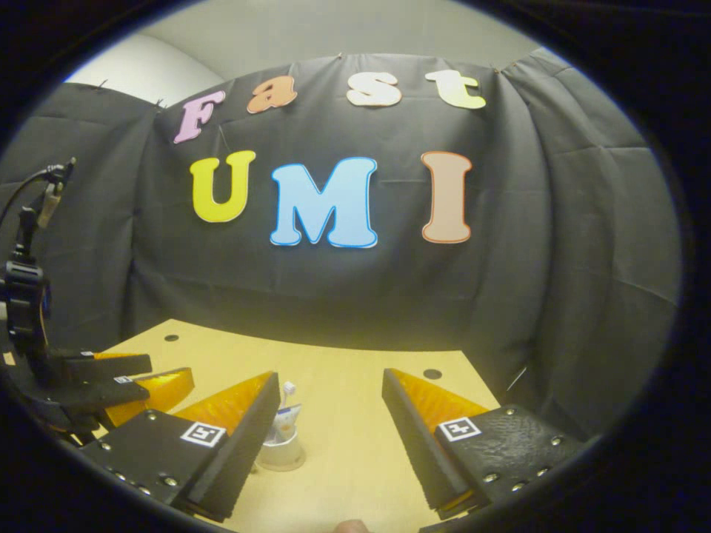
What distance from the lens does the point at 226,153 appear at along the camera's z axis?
0.75m

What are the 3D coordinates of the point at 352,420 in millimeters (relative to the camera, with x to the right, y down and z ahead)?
(5, 362, 399)

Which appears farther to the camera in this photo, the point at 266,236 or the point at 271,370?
the point at 266,236

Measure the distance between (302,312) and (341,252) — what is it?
262 millimetres

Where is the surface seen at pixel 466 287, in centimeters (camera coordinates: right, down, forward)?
(33.4, 6.9, 66.0)

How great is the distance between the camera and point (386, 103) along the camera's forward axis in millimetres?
638

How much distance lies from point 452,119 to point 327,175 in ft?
1.57

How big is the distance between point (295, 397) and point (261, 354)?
24.2cm

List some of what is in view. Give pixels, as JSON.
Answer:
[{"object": "tan coaster", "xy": [284, 466]}, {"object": "toothpaste tube", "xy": [286, 423]}, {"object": "toothbrush", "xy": [289, 387]}]

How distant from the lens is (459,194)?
0.62 m

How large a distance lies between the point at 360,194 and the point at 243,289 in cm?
55.4

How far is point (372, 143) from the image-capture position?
66.6 cm

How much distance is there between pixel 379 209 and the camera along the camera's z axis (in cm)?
68.6

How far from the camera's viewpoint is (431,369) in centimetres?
59.8

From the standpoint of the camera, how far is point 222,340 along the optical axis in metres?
0.70

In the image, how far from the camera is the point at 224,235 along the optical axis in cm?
78.2

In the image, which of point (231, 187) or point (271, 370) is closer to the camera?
point (271, 370)

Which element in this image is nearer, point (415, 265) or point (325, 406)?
point (325, 406)
